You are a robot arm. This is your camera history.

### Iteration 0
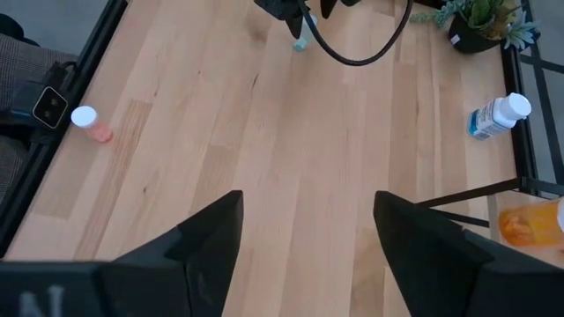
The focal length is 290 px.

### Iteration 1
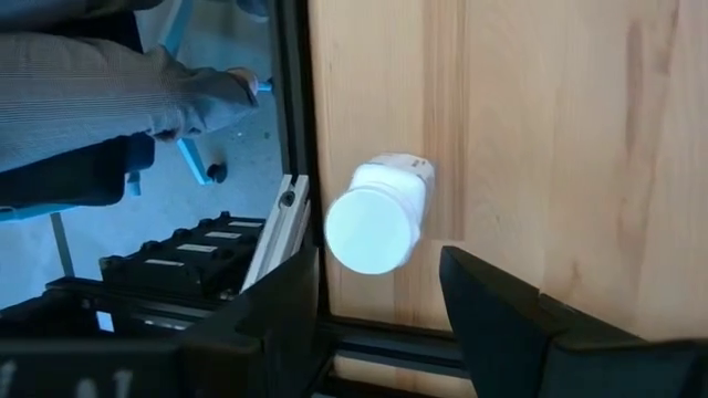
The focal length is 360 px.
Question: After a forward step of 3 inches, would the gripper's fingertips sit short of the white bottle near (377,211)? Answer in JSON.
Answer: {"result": false}

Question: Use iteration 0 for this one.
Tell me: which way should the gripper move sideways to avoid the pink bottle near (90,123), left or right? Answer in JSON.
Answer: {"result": "right"}

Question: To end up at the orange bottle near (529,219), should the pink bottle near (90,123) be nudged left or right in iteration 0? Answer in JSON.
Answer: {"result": "right"}

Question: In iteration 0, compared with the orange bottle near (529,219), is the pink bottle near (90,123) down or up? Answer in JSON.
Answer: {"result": "up"}

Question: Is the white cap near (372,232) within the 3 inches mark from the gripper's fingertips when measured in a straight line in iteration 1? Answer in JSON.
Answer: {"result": true}

